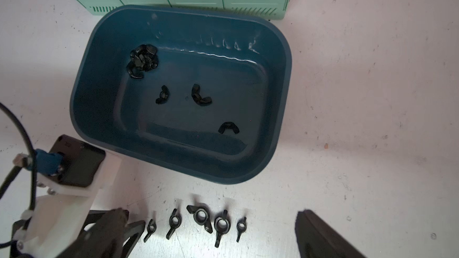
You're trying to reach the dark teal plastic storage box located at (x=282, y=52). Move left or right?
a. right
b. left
a.
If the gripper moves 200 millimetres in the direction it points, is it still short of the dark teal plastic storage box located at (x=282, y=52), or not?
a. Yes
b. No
b.
